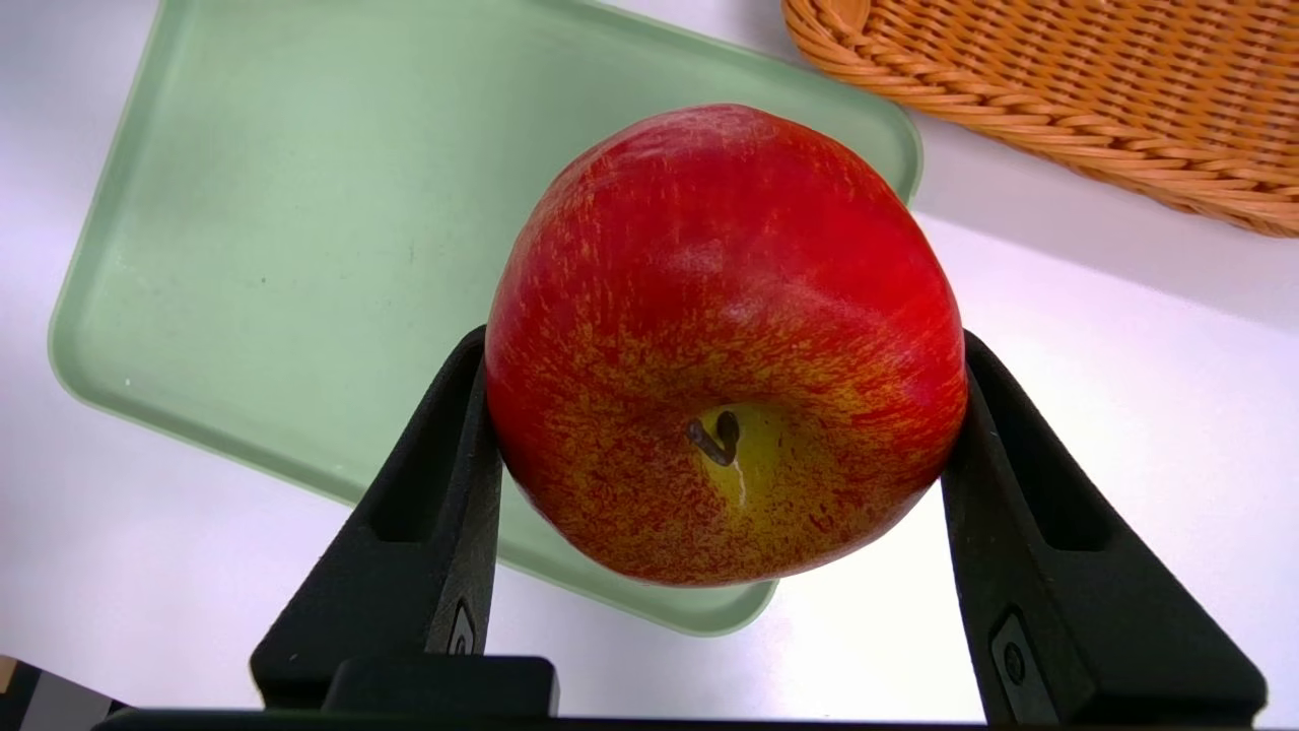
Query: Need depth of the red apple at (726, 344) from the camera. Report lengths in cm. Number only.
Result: 7.8
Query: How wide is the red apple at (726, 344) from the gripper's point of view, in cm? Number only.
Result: 6.5
